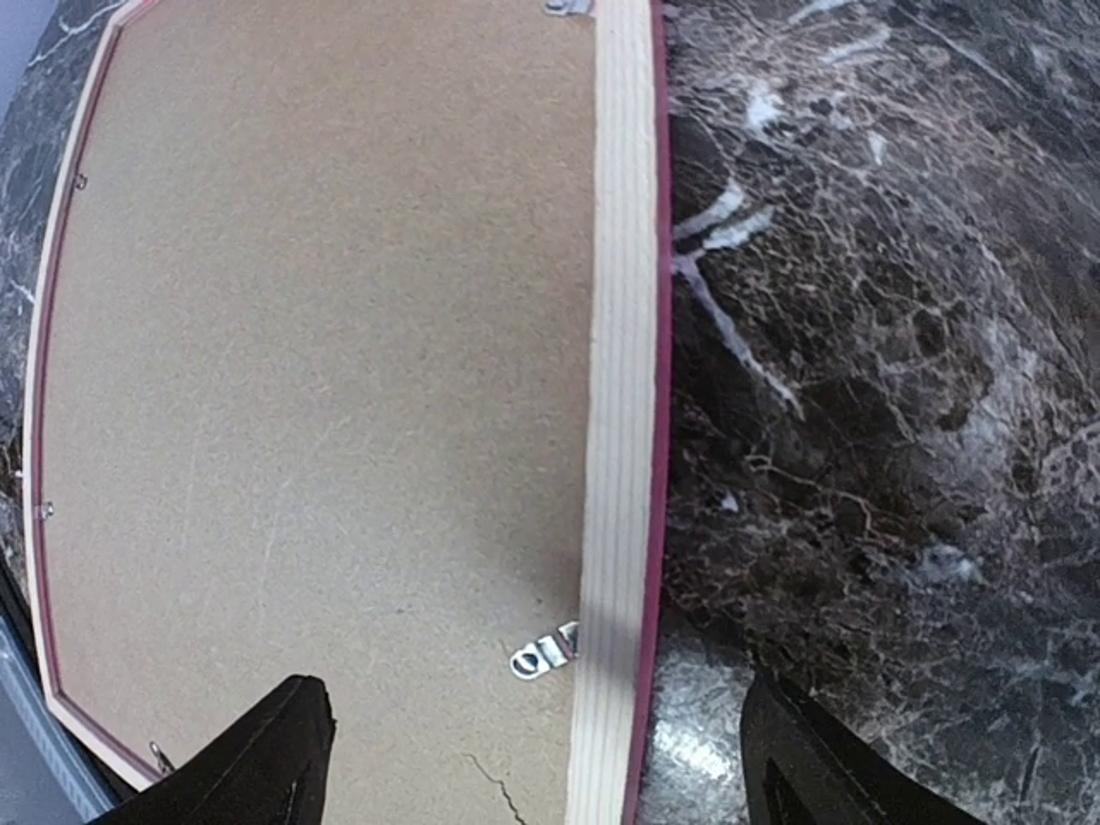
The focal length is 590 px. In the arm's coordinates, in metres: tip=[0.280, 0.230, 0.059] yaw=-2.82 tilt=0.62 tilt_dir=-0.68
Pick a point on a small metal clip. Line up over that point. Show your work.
Small metal clip: pixel (552, 652)
Spot straight below the gripper: (588, 657)
Gap right in the image ≈ -0.011 m
Gap up in the image ≈ -0.002 m
Image right, in the arm's axes = (cos(yaw), sin(yaw)) = (cos(-2.82), sin(-2.82)) = (-0.949, -0.316)
Image up, in the arm's axes = (-sin(yaw), cos(yaw)) = (0.316, -0.949)
Move = gap right × image right + gap up × image up = -0.011 × (-0.949, -0.316) + (-0.002) × (0.316, -0.949) = (0.010, 0.005) m
Goal = tip + move = (0.280, 0.230) + (0.010, 0.005) = (0.290, 0.235) m
Distance to move = √(0.010² + 0.005²) = 0.011 m
Lined up before moving (within 0.02 m)? 0.011 < 0.02, so yes
